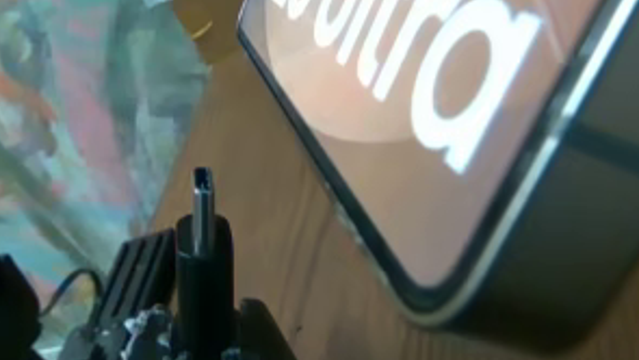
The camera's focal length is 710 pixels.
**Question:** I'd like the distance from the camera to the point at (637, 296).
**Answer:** 0.401 meters

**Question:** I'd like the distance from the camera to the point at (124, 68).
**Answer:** 0.968 meters

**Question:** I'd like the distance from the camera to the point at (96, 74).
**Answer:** 0.978 meters

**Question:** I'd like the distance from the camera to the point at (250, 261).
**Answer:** 0.575 meters

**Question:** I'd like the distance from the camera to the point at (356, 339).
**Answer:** 0.465 meters

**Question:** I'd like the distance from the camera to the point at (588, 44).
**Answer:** 0.036 meters

